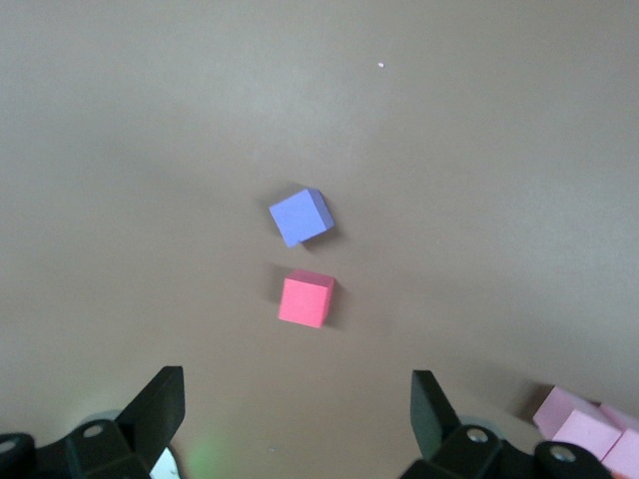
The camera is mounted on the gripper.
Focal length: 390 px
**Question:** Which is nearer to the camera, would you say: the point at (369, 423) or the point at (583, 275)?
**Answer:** the point at (583, 275)

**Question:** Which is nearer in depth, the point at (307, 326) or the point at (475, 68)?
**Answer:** the point at (475, 68)

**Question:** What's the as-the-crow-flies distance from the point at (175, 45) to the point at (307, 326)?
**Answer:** 46.2 cm

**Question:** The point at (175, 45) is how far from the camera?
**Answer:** 56.4 cm

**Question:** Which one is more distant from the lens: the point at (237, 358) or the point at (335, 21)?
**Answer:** the point at (237, 358)

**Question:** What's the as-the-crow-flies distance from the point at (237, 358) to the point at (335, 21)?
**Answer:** 52.1 cm

